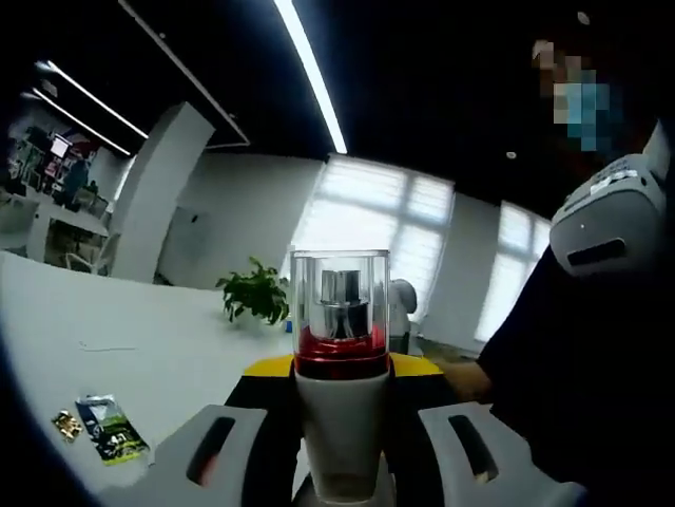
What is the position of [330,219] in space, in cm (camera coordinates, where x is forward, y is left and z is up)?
(276.0, 14.7, 43.2)

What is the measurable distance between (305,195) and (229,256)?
1.337 metres

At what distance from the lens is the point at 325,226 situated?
275.1 cm

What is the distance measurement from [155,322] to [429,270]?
2558mm

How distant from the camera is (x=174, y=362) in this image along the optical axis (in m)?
0.462

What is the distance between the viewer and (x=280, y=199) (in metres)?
2.903

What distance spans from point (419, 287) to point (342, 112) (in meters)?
2.240

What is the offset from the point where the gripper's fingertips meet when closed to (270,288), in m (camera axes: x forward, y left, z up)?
(0.933, 0.352, -0.121)

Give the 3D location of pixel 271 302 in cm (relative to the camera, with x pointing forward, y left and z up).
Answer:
(101.5, 33.8, -23.1)

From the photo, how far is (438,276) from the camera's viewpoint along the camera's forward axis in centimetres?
242.0

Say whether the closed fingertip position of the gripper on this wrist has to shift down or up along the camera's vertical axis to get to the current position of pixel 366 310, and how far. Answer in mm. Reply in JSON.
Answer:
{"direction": "up", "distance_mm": 31}

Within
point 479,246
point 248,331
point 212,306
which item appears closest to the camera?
point 248,331

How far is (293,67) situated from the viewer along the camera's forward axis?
5.512 ft

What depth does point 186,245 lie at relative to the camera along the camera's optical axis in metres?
2.951

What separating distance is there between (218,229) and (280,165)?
1308 millimetres

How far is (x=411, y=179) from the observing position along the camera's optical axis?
271.0 cm

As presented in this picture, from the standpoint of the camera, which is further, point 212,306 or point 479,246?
point 479,246

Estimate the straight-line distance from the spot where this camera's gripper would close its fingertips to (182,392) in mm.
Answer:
545

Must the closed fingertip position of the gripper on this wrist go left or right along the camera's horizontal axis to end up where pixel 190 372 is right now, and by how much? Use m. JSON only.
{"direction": "left", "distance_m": 0.435}

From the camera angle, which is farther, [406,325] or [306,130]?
[306,130]

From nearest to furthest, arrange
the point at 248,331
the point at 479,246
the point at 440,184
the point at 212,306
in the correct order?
the point at 248,331, the point at 212,306, the point at 479,246, the point at 440,184

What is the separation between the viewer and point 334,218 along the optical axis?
2756mm

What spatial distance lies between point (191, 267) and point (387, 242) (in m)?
2.879

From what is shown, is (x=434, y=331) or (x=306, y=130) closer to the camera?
(x=434, y=331)

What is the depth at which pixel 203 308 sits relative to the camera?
1.021m

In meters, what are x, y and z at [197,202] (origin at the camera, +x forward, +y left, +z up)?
(3.091, 2.403, 0.858)

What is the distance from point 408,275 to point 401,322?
7.995 feet
